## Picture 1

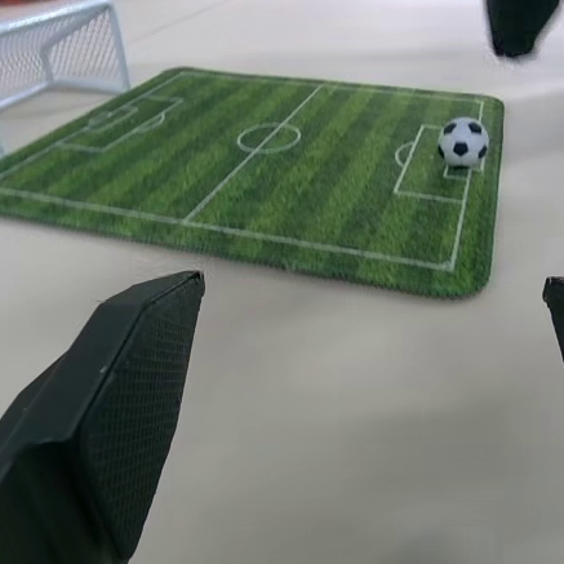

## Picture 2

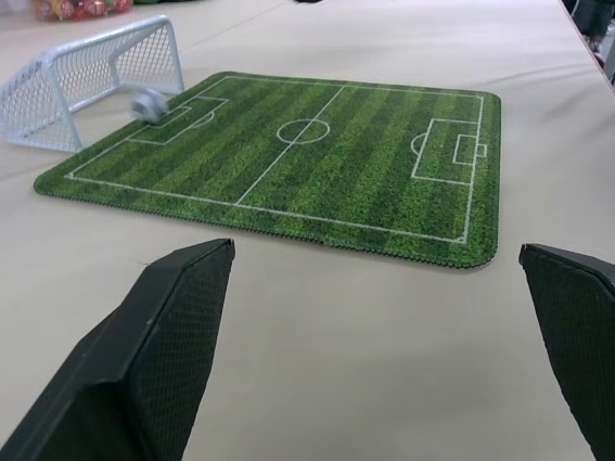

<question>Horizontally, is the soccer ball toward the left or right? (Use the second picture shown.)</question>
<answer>left</answer>
